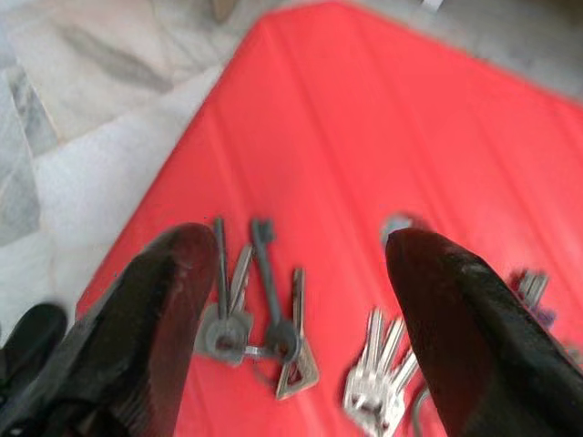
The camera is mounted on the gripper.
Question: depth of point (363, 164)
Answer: Approx. 19.3cm.

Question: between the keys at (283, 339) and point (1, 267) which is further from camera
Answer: Point (1, 267).

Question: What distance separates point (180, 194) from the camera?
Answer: Approx. 18.0cm.

